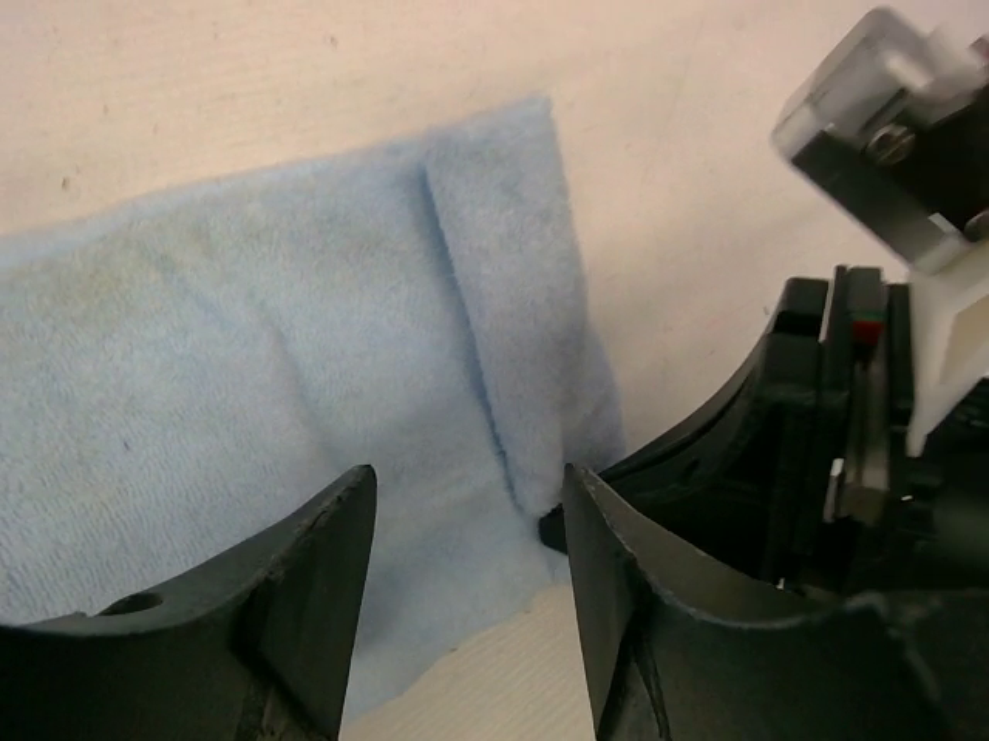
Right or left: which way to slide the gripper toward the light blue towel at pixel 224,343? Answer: left
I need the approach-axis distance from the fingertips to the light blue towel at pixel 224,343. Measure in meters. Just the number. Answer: 0.058
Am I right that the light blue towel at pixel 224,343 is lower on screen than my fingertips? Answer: no
